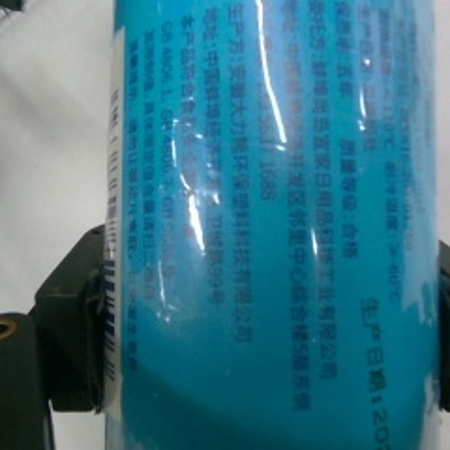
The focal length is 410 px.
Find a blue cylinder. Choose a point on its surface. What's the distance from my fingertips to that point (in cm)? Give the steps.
Where the fingertips would meet: pixel (250, 248), depth ~ 11.2 cm
Blue cylinder: pixel (272, 188), depth ~ 5.6 cm
Forward = object depth - fingertip depth = 5.6 - 11.2 = -5.6 cm
Right of the fingertips ~ -0.1 cm
Down from the fingertips ~ -1.2 cm
Total distance = sqrt(forward**2 + right**2 + down**2) = sqrt((-5.6)**2 + (-0.1)**2 + (-1.2)**2) = 5.7 cm
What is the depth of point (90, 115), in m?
0.240
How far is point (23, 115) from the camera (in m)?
0.253
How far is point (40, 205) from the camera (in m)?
0.230
